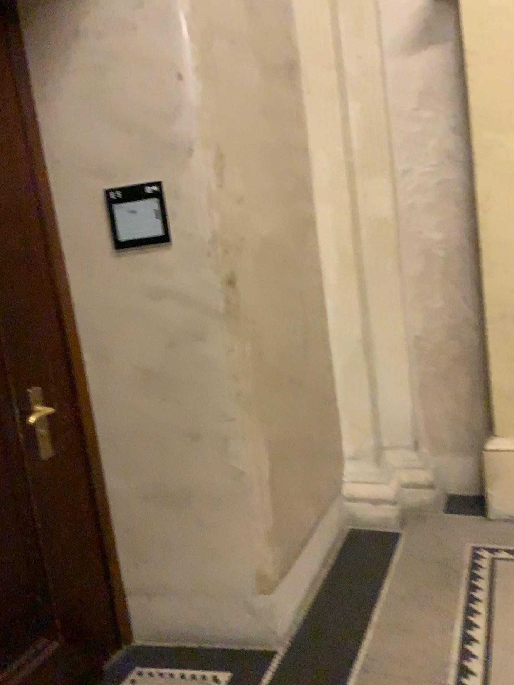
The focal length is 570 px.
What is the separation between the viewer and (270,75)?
243cm

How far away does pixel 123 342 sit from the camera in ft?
6.66

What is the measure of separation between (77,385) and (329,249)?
141 centimetres

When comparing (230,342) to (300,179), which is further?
(300,179)

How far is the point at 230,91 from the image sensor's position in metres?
2.07

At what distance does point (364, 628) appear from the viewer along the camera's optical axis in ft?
6.79

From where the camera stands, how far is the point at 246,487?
6.66ft

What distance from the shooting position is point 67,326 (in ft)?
6.70

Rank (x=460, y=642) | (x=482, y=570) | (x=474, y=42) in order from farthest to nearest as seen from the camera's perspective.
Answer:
(x=474, y=42), (x=482, y=570), (x=460, y=642)

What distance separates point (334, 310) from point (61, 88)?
5.10 ft

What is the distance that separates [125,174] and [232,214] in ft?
1.28

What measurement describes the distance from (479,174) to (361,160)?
57cm

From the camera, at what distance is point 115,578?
219 centimetres

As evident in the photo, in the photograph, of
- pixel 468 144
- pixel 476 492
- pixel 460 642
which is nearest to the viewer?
pixel 460 642

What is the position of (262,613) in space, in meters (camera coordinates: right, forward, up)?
(0.02, 2.11, -1.03)

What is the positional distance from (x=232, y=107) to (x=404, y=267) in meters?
1.36

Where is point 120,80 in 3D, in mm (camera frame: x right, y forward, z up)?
(-445, 1874, 838)

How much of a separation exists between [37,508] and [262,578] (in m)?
0.84

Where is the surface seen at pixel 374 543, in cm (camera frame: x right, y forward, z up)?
(56, 266, -97)

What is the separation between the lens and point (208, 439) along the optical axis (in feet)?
6.62

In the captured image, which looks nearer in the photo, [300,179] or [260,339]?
[260,339]

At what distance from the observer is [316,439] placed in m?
2.70

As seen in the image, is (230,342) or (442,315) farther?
(442,315)
